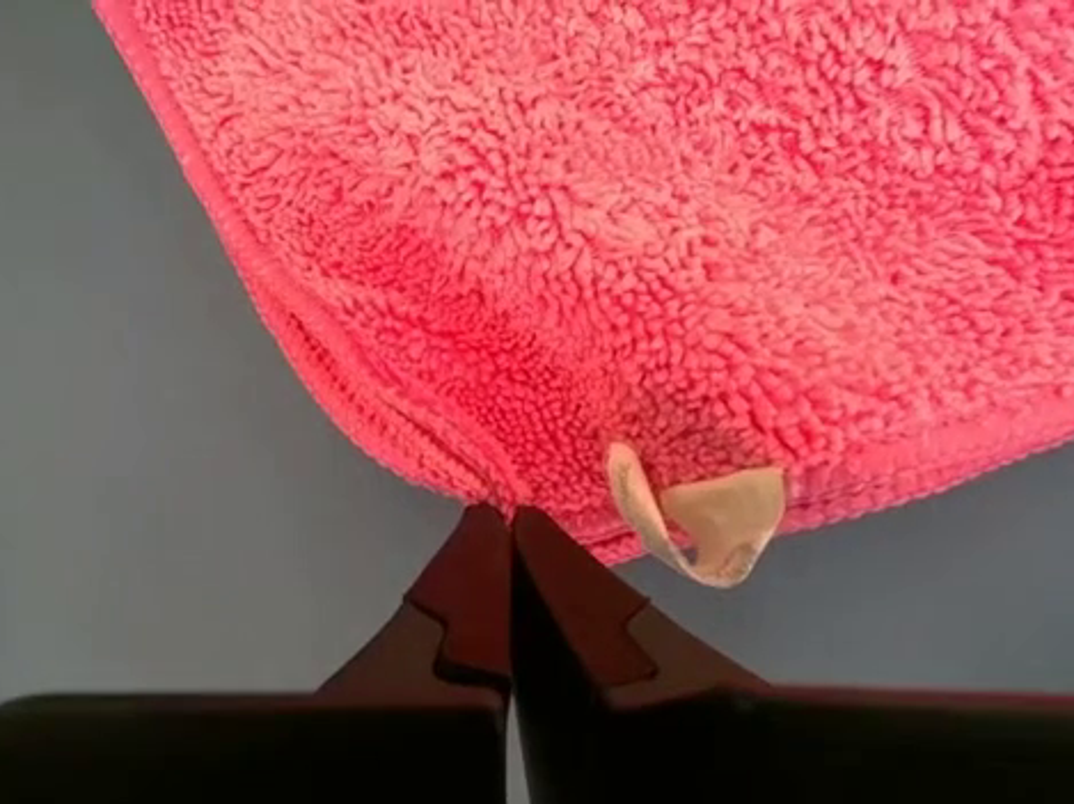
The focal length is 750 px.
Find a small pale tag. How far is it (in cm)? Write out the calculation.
Location: (697, 516)
Edges: (620, 507), (774, 532)
Apparent span = sqrt((774 - 620)^2 + (532 - 507)^2) = 156 px
True span: about 2.2 cm
Depth = focal length * true span / apparent span = 750 * 2.2 / 156 = 10.6 cm
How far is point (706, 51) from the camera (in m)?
0.11
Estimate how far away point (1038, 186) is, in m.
0.10
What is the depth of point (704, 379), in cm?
10.8
